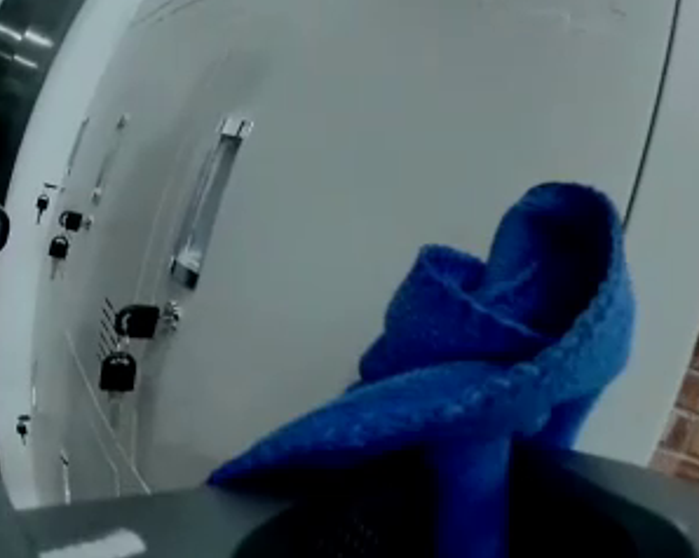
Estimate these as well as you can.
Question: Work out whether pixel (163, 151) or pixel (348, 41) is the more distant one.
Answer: Pixel (163, 151)

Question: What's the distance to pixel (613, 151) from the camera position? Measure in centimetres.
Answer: ~9 cm

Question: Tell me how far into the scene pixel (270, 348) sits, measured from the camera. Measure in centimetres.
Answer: ~17 cm

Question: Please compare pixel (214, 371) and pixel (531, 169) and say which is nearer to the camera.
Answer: Pixel (531, 169)

